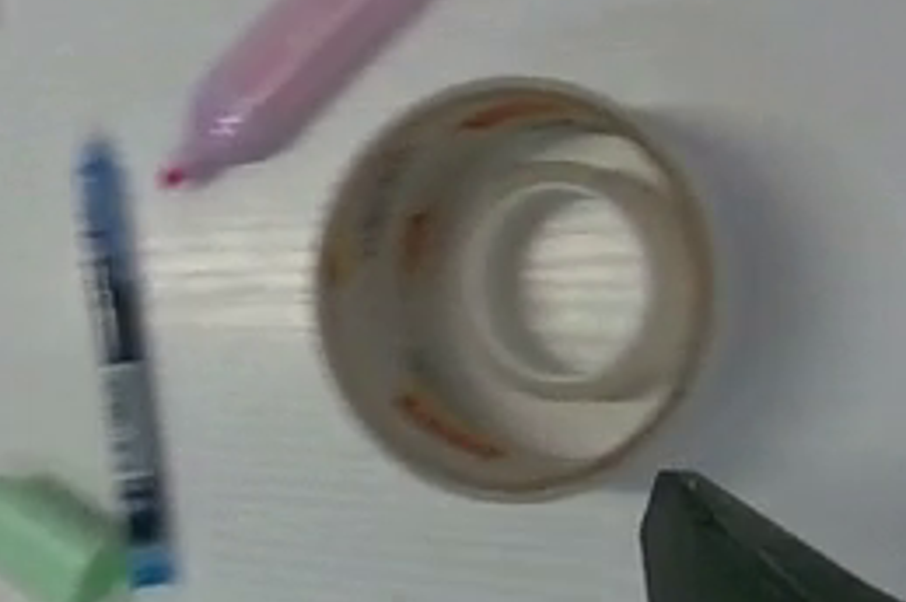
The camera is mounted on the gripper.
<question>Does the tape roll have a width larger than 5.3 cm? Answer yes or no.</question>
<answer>Yes</answer>
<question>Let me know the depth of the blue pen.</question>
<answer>35.7 cm</answer>
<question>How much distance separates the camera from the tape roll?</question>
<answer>31.7 cm</answer>
